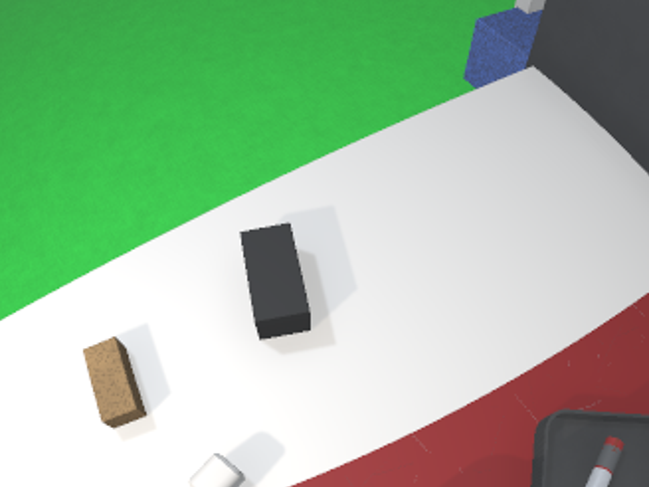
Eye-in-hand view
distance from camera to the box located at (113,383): 362 mm.
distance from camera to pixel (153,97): 1541 mm.
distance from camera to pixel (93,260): 1205 mm.
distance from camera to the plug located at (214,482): 316 mm.
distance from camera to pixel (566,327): 424 mm.
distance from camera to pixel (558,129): 559 mm.
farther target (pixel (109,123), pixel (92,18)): Pixel (92,18).
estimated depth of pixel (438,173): 515 mm.
